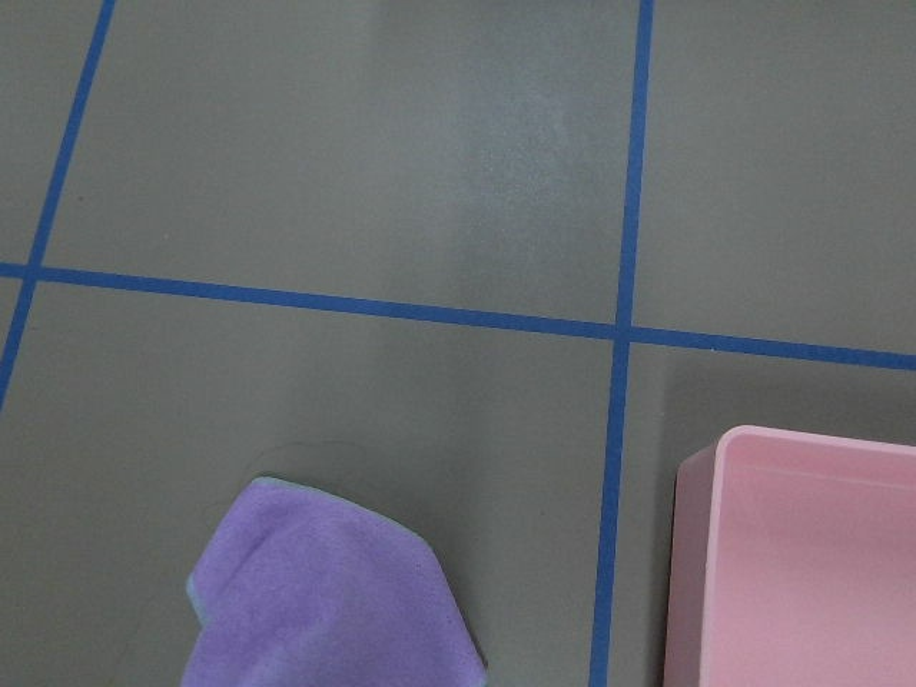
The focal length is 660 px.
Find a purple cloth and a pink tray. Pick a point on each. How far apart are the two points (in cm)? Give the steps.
Purple cloth: at (312, 593), depth ≈ 35.0 cm
Pink tray: at (793, 554), depth ≈ 38.4 cm
Offset in the image plane ≈ 27.2 cm
Depth offset = 38.4 − 35.0 = 3.4 cm
Distance = √(offset in the image plane² + depth offset²) = √(27.2² + 3.4²) = 27.4 cm
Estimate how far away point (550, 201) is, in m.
0.442
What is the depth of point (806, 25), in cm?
46.2
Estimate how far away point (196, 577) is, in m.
0.392
